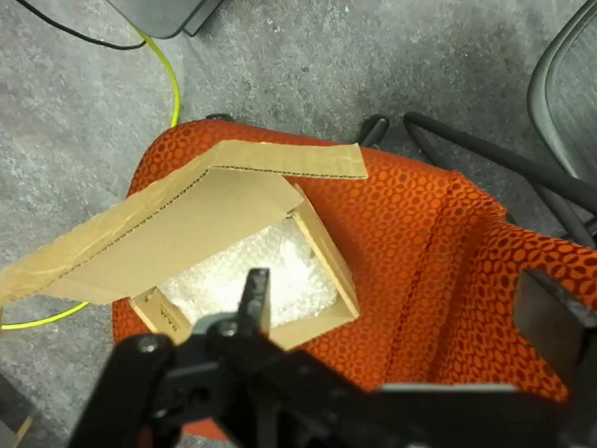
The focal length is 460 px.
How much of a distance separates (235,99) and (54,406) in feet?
3.204

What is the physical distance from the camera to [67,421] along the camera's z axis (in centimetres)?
129.2

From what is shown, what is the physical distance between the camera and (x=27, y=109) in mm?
1020

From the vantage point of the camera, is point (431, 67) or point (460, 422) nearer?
point (460, 422)

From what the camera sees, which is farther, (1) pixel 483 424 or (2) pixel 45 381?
(2) pixel 45 381

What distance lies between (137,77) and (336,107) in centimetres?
44.7

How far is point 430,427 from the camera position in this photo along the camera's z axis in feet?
0.270

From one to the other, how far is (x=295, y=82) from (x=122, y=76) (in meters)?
0.382

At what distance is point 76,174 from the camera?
1082 millimetres

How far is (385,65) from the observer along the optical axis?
1.032 meters

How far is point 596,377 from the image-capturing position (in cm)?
8.9

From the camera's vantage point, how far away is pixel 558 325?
13.1 centimetres

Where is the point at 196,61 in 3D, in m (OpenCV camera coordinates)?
(-0.224, -0.359, 1.009)

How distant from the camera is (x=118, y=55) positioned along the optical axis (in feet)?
3.251

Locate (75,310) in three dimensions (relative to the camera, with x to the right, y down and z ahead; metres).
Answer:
(-0.570, 0.222, 1.175)

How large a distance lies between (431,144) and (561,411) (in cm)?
107.6

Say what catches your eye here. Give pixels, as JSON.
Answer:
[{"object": "lid", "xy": [183, 233]}, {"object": "box", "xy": [333, 264]}]

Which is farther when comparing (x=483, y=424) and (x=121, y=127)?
(x=121, y=127)
